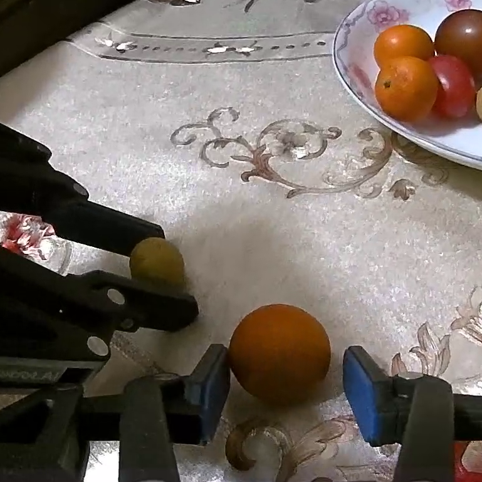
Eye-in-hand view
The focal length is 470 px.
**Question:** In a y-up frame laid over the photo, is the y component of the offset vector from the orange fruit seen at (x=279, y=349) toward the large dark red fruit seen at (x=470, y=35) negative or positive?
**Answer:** positive

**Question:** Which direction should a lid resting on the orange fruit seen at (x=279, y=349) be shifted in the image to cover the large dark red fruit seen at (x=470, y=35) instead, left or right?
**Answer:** right

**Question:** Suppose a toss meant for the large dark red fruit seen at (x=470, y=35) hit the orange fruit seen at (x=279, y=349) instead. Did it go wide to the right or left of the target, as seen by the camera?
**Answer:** left

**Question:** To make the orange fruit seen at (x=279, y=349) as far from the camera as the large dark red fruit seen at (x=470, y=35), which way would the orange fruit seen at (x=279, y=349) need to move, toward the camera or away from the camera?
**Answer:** away from the camera

